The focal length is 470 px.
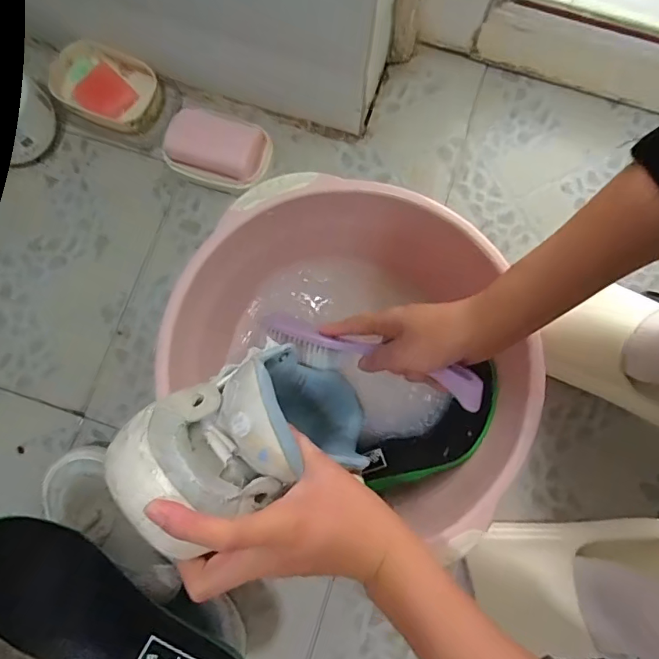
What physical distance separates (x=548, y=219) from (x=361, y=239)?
240 mm

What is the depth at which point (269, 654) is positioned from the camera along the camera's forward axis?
468 mm

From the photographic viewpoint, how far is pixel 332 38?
16.89 inches

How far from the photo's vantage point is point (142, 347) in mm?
513

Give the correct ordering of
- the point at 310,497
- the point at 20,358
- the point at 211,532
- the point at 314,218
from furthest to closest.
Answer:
1. the point at 20,358
2. the point at 314,218
3. the point at 310,497
4. the point at 211,532

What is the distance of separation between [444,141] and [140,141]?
367 millimetres

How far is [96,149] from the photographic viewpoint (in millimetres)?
555

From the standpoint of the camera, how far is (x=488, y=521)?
357mm

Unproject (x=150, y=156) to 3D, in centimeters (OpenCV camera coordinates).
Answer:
(-21.4, -20.7, 55.9)

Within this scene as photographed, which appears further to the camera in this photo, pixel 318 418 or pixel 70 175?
pixel 70 175

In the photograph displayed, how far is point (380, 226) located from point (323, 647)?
0.418m

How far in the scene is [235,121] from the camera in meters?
0.531

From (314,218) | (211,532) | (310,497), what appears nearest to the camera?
(211,532)

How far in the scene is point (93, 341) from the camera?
20.17 inches

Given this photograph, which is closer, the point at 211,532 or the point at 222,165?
the point at 211,532

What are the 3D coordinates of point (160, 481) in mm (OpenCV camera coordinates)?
(-88, 79, 242)

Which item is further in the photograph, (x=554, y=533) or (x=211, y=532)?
(x=554, y=533)

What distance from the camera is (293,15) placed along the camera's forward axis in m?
0.418

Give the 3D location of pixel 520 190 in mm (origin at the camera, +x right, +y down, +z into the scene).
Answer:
(224, -163, 546)

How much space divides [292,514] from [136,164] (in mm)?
465

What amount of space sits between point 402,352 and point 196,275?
185mm

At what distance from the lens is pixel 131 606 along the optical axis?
348mm

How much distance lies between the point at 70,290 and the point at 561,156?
0.590 m
